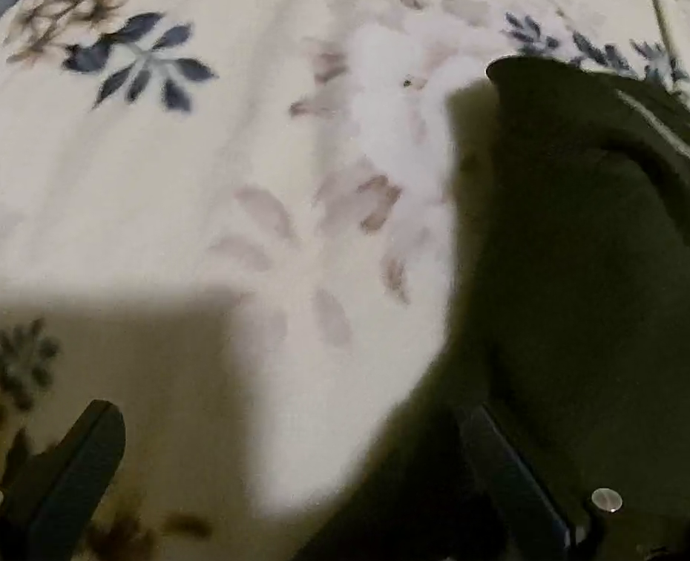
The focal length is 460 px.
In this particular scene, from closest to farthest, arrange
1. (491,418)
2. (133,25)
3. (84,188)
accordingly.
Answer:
(491,418) < (84,188) < (133,25)

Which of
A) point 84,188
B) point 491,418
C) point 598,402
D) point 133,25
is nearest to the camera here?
point 491,418

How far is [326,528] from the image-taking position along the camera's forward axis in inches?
5.03

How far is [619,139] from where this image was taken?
0.15 m

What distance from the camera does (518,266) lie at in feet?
0.48

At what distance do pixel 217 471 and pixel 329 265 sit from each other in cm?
7.8

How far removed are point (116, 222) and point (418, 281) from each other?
111 millimetres

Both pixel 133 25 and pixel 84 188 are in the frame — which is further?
pixel 133 25

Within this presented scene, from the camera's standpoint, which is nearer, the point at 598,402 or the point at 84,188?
the point at 598,402

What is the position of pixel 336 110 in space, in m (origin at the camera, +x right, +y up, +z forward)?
(-0.003, 0.069, 0.176)

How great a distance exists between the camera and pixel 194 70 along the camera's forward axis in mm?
176

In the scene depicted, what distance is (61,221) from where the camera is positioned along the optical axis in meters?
0.15

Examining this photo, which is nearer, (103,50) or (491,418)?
(491,418)

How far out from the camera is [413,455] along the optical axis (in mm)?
135

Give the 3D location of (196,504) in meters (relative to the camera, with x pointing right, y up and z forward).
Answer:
(-0.045, -0.071, 0.125)

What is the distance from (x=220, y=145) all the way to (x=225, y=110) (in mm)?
18

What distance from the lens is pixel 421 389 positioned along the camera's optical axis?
0.14m

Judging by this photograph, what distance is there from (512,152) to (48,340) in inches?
7.21

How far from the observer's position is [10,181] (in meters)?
0.15

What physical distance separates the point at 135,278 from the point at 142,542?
90mm

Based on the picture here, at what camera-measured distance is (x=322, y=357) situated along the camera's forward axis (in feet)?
0.47

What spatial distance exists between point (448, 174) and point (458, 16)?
10.7 centimetres

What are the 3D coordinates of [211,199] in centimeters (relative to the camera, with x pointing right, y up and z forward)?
(-4.8, 2.9, 15.7)
